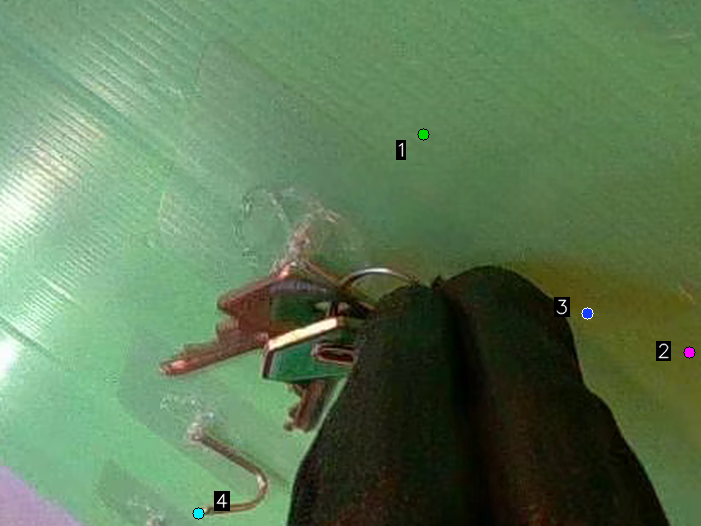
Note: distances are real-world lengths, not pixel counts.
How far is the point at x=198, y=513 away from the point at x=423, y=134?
Around 7 in.
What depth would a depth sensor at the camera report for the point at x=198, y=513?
It's roughly 9 in from the lens.
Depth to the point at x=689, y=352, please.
Approximately 4 in.
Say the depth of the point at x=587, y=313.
4 in from the camera.
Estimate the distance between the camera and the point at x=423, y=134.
Its depth is about 4 in.
